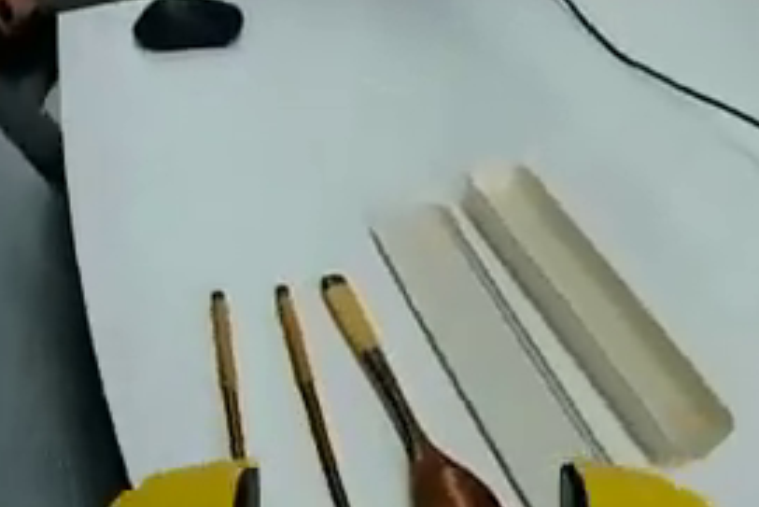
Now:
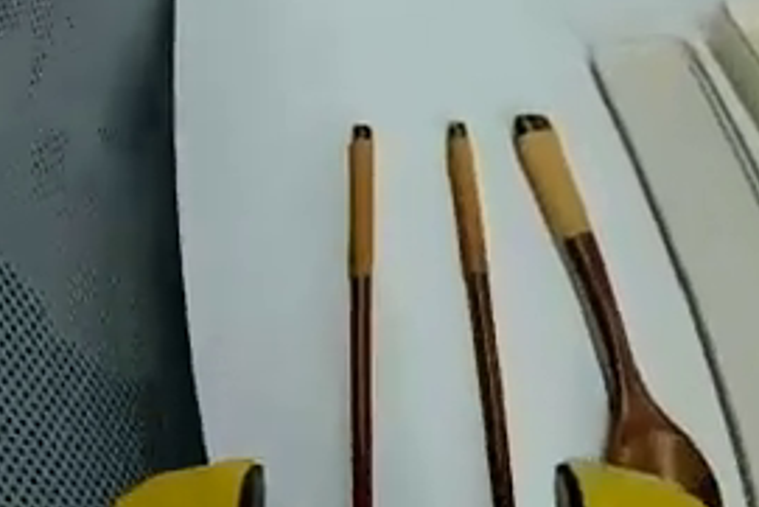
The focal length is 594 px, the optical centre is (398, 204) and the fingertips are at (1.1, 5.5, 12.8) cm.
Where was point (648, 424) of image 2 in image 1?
[439, 468]
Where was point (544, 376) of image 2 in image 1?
[363, 445]
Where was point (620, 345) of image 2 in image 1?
[409, 418]
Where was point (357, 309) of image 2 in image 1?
[229, 410]
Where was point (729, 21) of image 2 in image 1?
[474, 189]
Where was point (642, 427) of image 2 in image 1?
[435, 470]
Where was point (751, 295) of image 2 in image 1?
[502, 375]
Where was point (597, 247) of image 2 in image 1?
[385, 357]
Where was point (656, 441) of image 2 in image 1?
[445, 476]
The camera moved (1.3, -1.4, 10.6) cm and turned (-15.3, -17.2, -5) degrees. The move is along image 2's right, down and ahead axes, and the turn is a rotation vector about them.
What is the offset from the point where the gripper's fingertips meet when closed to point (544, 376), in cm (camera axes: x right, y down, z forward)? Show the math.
In image 1: (363, 445)
Lens distortion: too large to triangulate
Estimated depth: about 18.8 cm
Right of the camera: about 4.9 cm
Down from the camera: about 5.7 cm
Offset = (right, down, depth) - fingertips = (4.9, 5.7, 18.8) - (1.1, 5.5, 12.8) = (3.8, 0.2, 6.0) cm
Between the fingers? no
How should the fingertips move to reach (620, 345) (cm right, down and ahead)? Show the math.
In image 1: (409, 418)
Lens distortion: large, but it mostly cancels out here
With the camera's turn undone = (409, 418) rotated by (15.3, 17.2, 5) degrees = (577, 264)
Disparity in y = 264 - 345 = -81 px
Pixels from centre = 264 - 204 = 60 px
Depth = (focal length * move down - pixels from centre * move ahead) / disparity = (594 * (-1.4) - 60 * 10.6) / (-81) = (-831.6 - 636) / (-81) = -1467.6 / (-81) = 18.1 cm
Right of the camera: about 7.3 cm
Down from the camera: about 4.6 cm
Offset = (right, down, depth) - fingertips = (7.3, 4.6, 18.1) - (1.1, 5.5, 12.8) = (6.2, -0.9, 5.3) cm
Between the fingers? no
